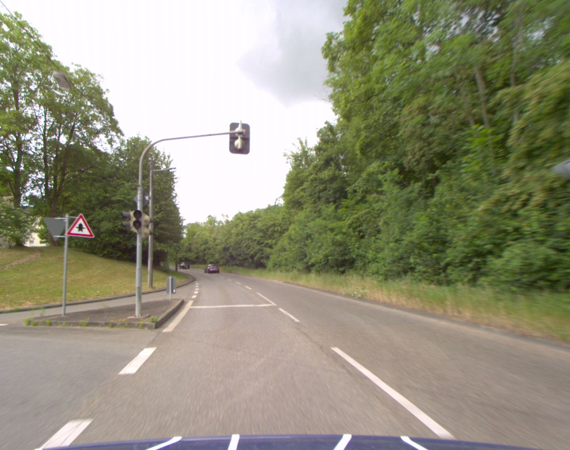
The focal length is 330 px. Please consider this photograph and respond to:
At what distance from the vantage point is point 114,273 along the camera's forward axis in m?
24.5

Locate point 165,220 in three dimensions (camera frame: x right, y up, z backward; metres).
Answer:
(-12.27, 0.49, -31.87)

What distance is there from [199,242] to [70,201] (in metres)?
41.9

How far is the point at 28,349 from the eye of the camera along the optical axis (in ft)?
19.9

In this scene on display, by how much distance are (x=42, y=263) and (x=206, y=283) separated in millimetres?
13193

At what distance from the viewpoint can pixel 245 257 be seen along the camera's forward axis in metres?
47.9

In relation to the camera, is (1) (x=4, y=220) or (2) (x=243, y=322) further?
(1) (x=4, y=220)

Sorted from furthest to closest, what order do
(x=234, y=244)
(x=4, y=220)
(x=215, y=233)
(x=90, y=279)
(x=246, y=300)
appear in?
(x=215, y=233) > (x=234, y=244) > (x=4, y=220) > (x=90, y=279) > (x=246, y=300)

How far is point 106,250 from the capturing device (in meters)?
29.8

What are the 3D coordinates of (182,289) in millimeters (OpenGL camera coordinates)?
(-7943, -4740, -23417)

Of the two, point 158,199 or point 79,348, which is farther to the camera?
point 158,199

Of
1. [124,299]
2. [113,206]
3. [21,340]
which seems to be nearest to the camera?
[21,340]

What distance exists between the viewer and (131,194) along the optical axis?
2967cm

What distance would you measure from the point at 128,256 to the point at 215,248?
119 ft

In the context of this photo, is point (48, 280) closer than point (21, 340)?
No

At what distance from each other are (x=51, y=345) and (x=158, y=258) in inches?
1275

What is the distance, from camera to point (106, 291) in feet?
61.8

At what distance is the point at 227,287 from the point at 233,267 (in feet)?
92.2

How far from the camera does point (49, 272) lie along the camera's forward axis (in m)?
19.9

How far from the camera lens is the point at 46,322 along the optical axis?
873cm

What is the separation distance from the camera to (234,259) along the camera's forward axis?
57036 millimetres

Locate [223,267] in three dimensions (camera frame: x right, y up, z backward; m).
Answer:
(-11.99, -7.68, -59.04)

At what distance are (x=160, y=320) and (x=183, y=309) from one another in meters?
3.56
